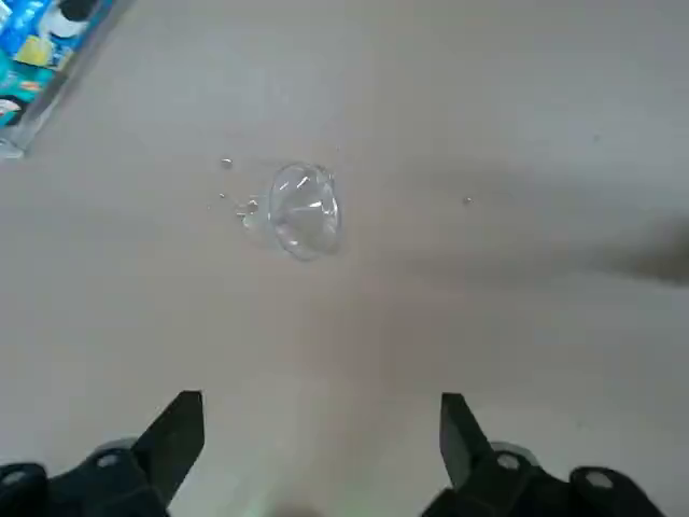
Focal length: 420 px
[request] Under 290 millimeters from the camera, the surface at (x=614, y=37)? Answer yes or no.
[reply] no
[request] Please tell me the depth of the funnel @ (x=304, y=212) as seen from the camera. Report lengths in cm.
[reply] about 52.7 centimeters
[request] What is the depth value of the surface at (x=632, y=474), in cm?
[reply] about 62.0 centimeters
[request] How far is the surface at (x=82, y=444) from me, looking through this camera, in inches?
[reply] about 26.0 inches
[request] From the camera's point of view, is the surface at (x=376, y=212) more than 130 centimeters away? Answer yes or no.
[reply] no
